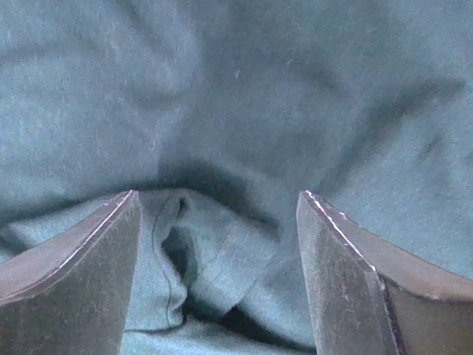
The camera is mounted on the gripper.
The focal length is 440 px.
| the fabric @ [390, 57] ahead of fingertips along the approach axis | 47 millimeters. |
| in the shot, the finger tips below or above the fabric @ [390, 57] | Below. |
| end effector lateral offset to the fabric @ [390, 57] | Right: 63 millimeters. |
